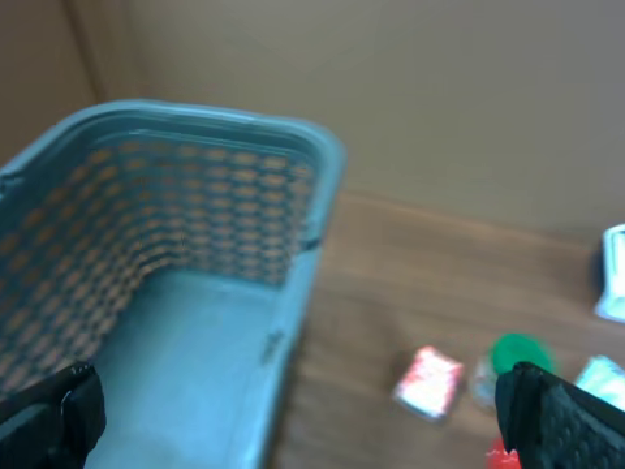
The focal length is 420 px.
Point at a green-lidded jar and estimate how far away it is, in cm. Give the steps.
Pixel: (516, 349)
Edges: (471, 389), (544, 343)
Span in the image = √((544 − 471)² + (389 − 343)²) = 86 px
Physical span ≈ 10.3 cm
Depth = focal length × physical span / span in the image = 420 × 10.3 / 86 = 50.3 cm
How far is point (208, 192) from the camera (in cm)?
53.0
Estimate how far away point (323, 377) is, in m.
0.541
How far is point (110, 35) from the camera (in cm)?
70.0
